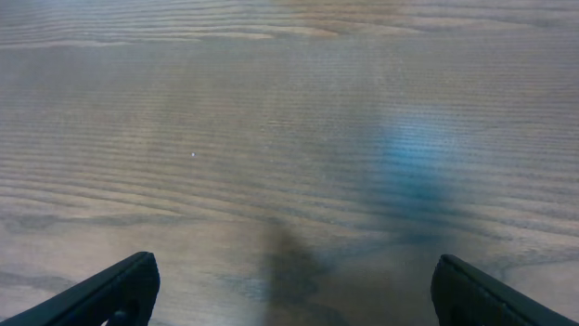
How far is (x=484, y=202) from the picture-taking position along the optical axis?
0.181 metres

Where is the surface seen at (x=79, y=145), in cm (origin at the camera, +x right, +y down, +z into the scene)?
(-18.1, -1.5, 25.9)

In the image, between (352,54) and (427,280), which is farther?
(352,54)

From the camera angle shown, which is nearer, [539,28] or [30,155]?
[539,28]

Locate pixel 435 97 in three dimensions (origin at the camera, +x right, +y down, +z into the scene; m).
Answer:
(0.110, -0.049, 0.224)

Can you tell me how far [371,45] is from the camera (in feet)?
0.860

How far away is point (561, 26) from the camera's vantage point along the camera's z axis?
238mm

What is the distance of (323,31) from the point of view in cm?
28.1

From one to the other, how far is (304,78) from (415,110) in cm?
9.3

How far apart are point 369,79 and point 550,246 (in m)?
0.160

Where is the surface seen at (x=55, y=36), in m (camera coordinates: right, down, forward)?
(-0.275, -0.148, 0.350)

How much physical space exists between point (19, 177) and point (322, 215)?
0.839ft

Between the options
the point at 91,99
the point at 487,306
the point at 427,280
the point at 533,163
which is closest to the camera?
the point at 487,306

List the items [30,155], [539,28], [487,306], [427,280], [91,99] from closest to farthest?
[487,306] < [427,280] < [539,28] < [30,155] < [91,99]

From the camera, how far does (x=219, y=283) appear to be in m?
0.183

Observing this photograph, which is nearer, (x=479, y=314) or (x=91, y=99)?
(x=479, y=314)

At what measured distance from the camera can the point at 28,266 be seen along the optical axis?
21.0 cm

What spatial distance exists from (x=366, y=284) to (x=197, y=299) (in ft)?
0.330

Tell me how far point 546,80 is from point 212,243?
0.264 metres

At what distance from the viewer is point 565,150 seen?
0.618 feet

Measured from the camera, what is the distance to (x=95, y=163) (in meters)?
0.246

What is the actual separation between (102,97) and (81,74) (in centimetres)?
5.2

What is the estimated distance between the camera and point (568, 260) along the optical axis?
15.9cm
